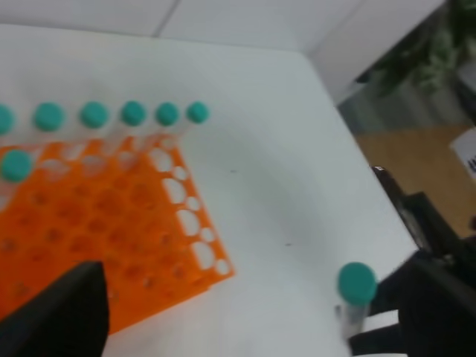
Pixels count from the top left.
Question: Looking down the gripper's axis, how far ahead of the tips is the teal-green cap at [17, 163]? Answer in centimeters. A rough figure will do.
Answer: 20 centimeters

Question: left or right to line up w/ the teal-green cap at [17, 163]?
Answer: left

